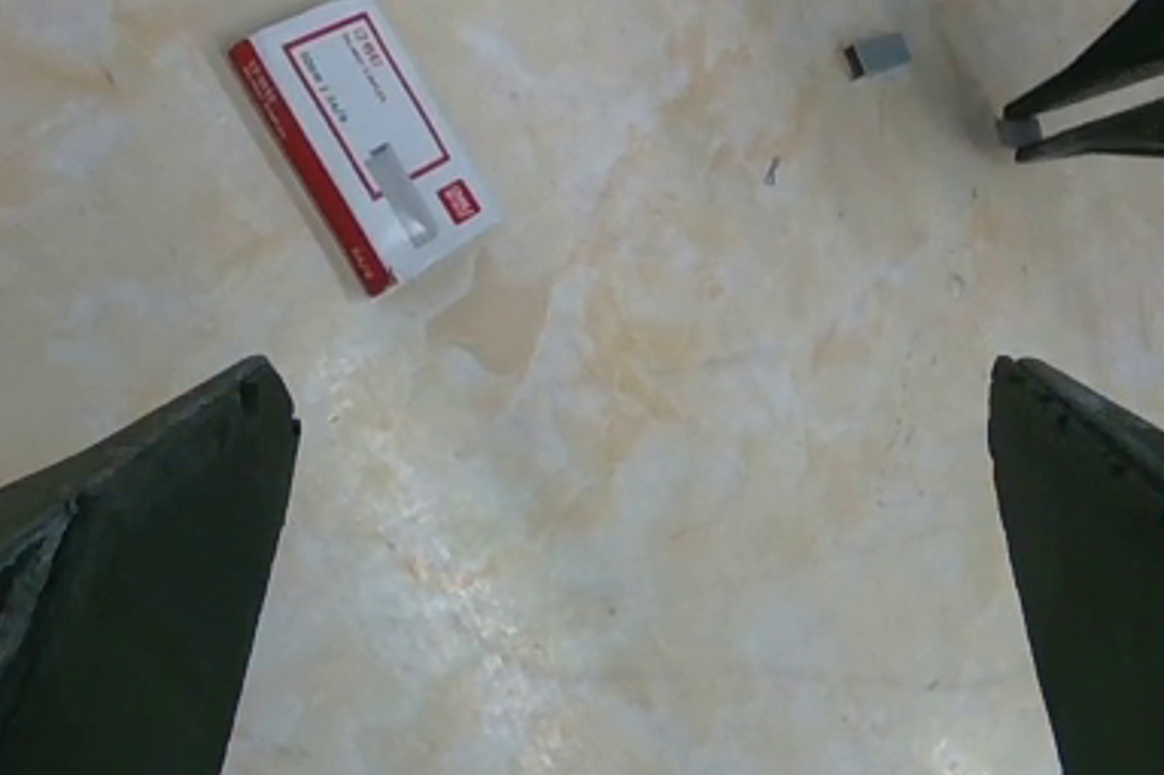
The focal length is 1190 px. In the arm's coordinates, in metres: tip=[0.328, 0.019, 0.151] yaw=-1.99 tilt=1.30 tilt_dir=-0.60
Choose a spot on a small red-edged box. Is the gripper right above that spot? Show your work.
Small red-edged box: pixel (399, 192)
Going straight down, the gripper lands at: (284, 525)
Offset right in the image ≈ 0.015 m
Offset up in the image ≈ 0.079 m
Image right, in the arm's axes = (cos(yaw), sin(yaw)) = (cos(-1.99), sin(-1.99)) = (-0.407, -0.913)
Image up, in the arm's axes = (-sin(yaw), cos(yaw)) = (0.913, -0.407)
Move = offset right * image right + offset up * image up = 0.015 * (-0.407, -0.913) + 0.079 * (0.913, -0.407) = (0.066, -0.046) m
Target = tip + move = (0.328, 0.019) + (0.066, -0.046) = (0.394, -0.027) m
Length of the move = sqrt(0.066^2 + (-0.046)^2) = 0.080 m
Lined up (within 0.02 m)? 0.080 >= 0.02, so no
